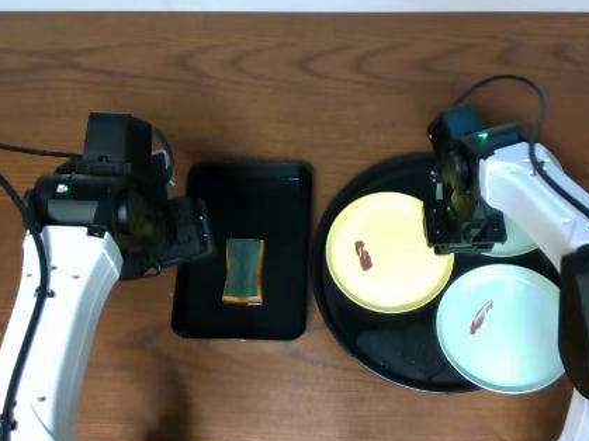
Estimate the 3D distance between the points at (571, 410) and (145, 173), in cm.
46.7
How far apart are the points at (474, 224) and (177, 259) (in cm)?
35.6
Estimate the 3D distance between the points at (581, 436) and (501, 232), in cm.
29.4
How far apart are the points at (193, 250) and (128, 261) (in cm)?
7.4
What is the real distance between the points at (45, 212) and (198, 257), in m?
0.22
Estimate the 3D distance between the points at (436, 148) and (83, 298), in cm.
46.7
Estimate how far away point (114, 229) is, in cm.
51.7
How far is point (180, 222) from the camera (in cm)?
69.3
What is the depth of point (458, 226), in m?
0.79
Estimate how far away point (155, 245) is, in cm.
65.0
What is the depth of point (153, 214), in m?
0.64
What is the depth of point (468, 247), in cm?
82.7
